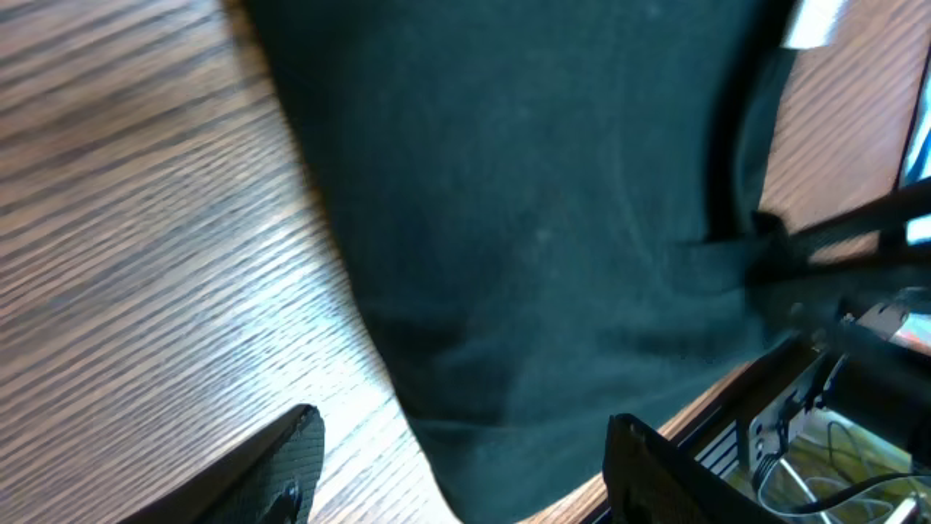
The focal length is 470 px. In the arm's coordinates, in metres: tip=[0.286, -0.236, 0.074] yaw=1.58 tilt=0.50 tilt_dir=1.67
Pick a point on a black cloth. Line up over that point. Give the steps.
Black cloth: pixel (534, 133)
Spot straight below the gripper: (348, 273)
Gap right in the picture ≈ 0.070 m
Gap up in the picture ≈ 0.044 m
Picture right, in the arm's axes = (cos(yaw), sin(yaw)) = (cos(1.58), sin(1.58)) = (-0.009, 1.000)
Picture up, in the arm's axes = (-sin(yaw), cos(yaw)) = (-1.000, -0.009)
Move = gap right * picture right + gap up * picture up = 0.070 * (-0.009, 1.000) + 0.044 * (-1.000, -0.009) = (-0.045, 0.070) m
Goal = tip + move = (0.286, -0.236) + (-0.045, 0.070) = (0.241, -0.166) m
Distance to move = sqrt((-0.045)^2 + 0.070^2) = 0.083 m
Lined up before moving (within 0.02 m)? 0.083 >= 0.02, so no
